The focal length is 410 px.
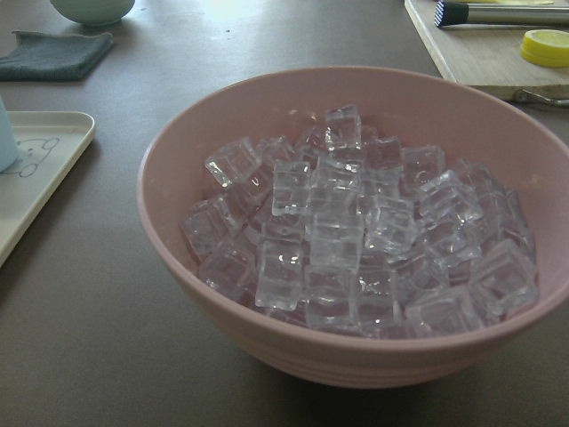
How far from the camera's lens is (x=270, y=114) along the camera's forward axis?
10.24 inches

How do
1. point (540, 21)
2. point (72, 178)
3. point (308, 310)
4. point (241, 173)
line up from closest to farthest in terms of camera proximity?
point (308, 310)
point (241, 173)
point (72, 178)
point (540, 21)

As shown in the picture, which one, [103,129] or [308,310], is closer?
[308,310]

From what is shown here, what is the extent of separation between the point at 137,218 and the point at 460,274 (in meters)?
0.224

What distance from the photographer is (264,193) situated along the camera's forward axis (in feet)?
0.804

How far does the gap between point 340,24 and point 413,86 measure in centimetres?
41.1

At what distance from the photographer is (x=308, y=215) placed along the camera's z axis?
0.220m

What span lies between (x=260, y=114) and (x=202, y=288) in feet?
0.490

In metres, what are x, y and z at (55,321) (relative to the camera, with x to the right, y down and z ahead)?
(-0.135, 0.062, 0.242)

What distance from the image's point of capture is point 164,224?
198mm

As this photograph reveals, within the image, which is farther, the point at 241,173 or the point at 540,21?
the point at 540,21

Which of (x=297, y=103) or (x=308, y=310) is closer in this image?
(x=308, y=310)

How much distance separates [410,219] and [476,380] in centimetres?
8.9

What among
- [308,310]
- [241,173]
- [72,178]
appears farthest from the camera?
[72,178]

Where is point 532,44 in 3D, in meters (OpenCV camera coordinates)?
(0.273, -0.189, 0.455)

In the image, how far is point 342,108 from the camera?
25.9 centimetres

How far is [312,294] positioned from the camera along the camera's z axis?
19.1cm

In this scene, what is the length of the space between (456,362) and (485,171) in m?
0.130

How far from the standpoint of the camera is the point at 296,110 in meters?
0.265

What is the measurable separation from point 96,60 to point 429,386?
522 millimetres

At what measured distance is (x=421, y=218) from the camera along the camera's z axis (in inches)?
8.59

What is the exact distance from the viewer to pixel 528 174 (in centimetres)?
21.1

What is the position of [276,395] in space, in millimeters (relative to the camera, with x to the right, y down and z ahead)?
(-4, 90, 208)
